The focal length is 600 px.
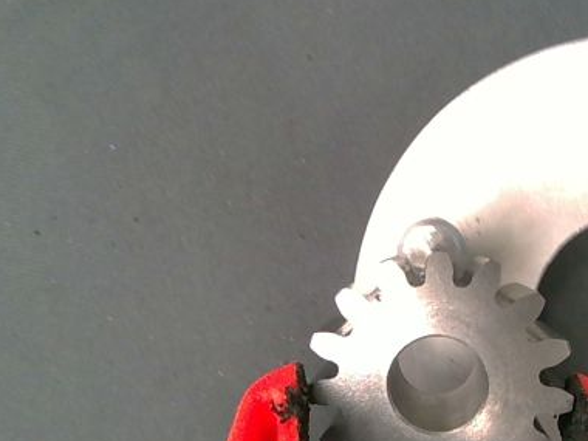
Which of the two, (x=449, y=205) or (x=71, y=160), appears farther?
(x=71, y=160)

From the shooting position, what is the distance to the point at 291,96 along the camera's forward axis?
15.3cm

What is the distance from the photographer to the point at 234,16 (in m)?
0.156

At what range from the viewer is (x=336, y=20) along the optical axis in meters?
0.151

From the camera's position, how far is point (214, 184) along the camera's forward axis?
0.509ft

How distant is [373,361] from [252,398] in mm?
18

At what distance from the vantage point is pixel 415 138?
14.7cm

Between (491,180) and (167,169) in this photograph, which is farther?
(167,169)

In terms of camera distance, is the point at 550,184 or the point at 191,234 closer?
the point at 550,184

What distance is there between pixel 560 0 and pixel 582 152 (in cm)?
3.9

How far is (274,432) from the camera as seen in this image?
0.271 feet

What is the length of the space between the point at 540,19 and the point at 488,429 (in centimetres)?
10.4

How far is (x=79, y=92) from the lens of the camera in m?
0.162

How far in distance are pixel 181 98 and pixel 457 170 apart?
7.1 centimetres

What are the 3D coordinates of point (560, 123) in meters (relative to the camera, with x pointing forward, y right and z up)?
(0.134, 0.062, 0.023)

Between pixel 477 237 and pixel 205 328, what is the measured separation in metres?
0.071

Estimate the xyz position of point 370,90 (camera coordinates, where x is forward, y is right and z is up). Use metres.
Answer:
(0.149, 0.019, 0.032)

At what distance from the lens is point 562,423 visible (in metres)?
0.086

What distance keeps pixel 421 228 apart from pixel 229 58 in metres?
0.071

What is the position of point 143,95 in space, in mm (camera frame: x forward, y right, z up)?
(159, -37, 31)

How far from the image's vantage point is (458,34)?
0.479 ft
